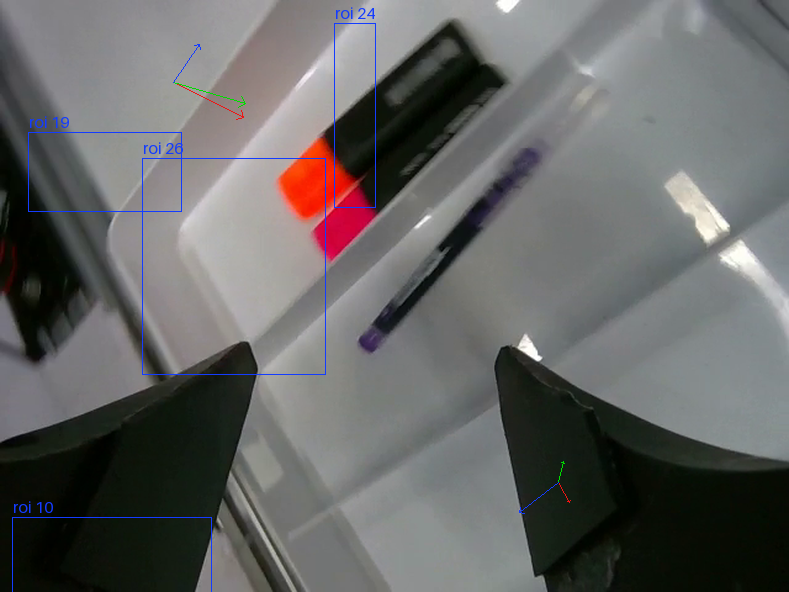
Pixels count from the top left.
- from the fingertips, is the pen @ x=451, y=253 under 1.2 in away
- nope
